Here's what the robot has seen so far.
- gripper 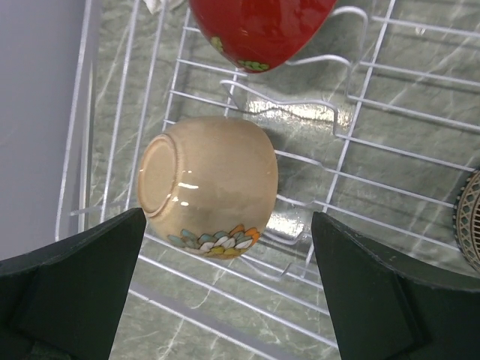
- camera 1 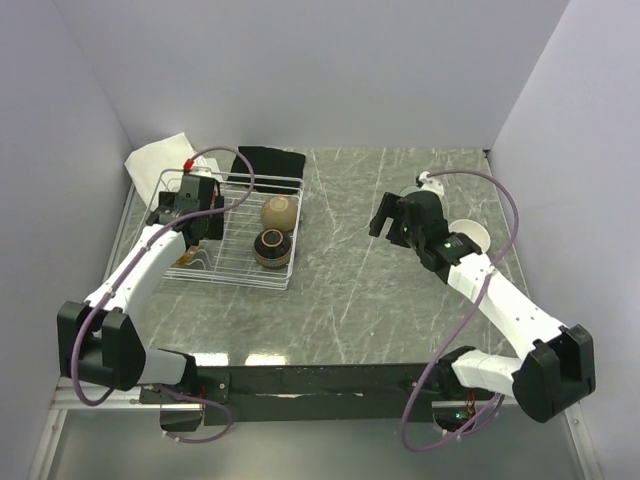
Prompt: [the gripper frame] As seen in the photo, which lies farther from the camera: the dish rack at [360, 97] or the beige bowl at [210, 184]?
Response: The dish rack.

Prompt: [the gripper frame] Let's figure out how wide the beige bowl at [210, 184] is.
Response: Approximately 4.0 in.

